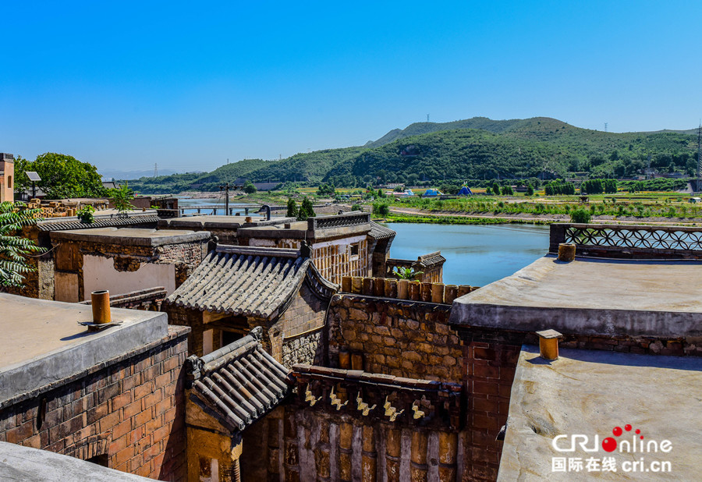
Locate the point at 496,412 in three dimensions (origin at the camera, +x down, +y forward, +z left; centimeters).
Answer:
(212, 617, -180)

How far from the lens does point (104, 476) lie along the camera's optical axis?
9.10 ft

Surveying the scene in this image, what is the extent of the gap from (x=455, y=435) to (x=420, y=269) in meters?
12.8

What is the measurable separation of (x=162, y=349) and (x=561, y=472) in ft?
16.0

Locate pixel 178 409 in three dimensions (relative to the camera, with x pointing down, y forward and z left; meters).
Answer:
(2.25, 6.65, 2.30)

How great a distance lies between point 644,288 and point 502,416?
3033 mm

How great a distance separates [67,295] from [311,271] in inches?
327

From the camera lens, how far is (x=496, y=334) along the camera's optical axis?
19.9 feet

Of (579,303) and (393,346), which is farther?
(393,346)

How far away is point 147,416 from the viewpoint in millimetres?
6172

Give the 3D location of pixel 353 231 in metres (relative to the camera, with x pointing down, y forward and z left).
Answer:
(-0.35, 18.14, -0.10)

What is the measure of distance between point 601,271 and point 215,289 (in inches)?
300

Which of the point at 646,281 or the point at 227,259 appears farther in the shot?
the point at 227,259

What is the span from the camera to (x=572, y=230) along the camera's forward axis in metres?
11.2

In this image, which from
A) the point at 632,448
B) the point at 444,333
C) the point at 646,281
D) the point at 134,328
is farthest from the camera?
the point at 444,333

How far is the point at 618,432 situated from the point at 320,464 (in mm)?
4212

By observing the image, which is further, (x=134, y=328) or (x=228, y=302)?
(x=228, y=302)

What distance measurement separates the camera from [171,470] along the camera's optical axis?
6.58 meters

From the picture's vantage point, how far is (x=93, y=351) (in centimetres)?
541

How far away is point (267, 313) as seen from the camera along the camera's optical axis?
925 cm

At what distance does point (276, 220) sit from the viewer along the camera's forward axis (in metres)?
20.3

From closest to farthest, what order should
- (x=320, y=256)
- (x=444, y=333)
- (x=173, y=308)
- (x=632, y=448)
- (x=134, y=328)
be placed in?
1. (x=632, y=448)
2. (x=134, y=328)
3. (x=444, y=333)
4. (x=173, y=308)
5. (x=320, y=256)

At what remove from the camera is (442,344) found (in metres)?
9.52
